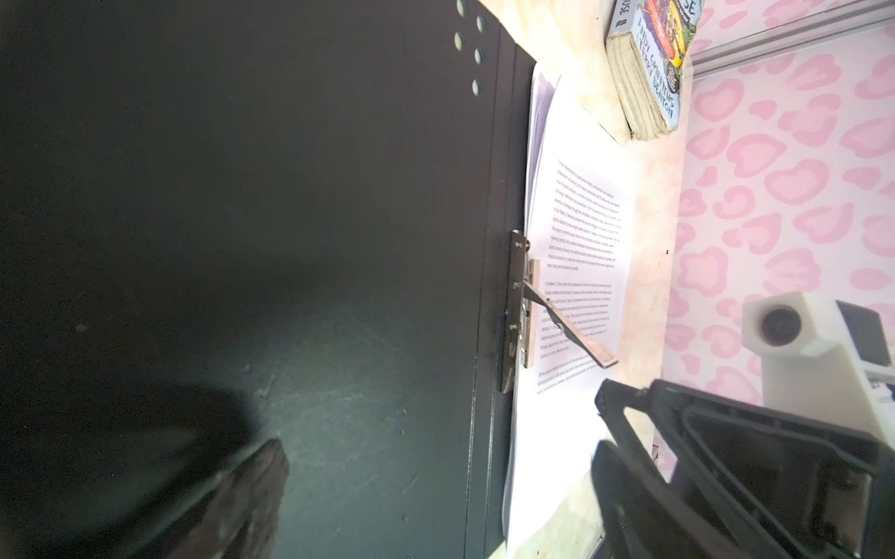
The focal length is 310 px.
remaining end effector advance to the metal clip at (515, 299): 109 millimeters.
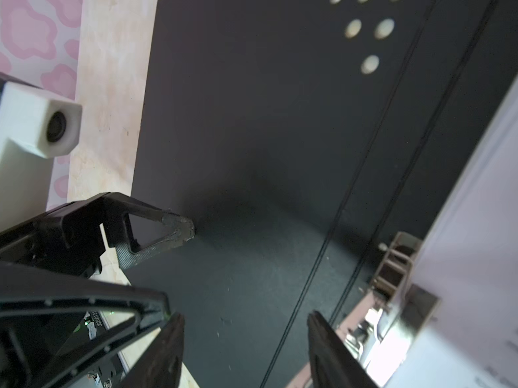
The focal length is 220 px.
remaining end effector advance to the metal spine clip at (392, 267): 18 millimeters.
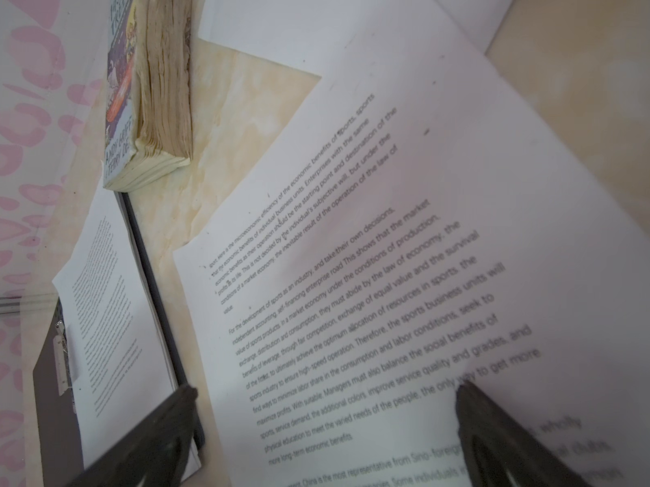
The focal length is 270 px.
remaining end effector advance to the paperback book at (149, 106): 144 millimeters.
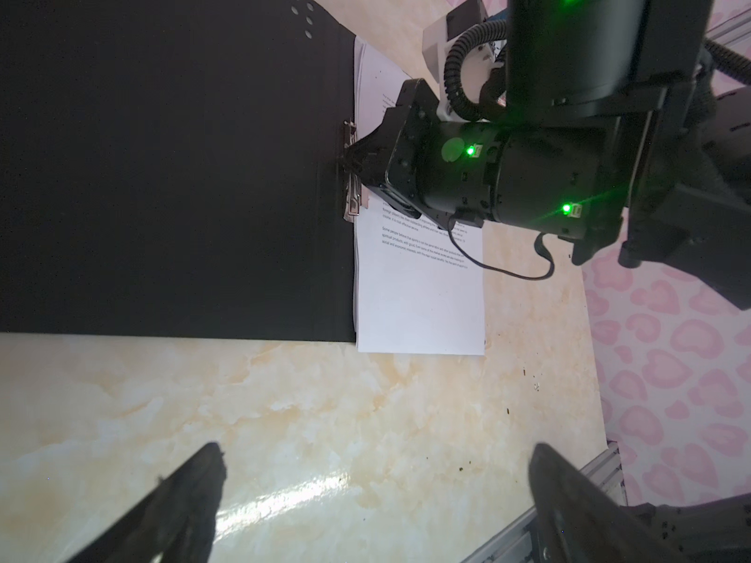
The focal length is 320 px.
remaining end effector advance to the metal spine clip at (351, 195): 237 millimeters.
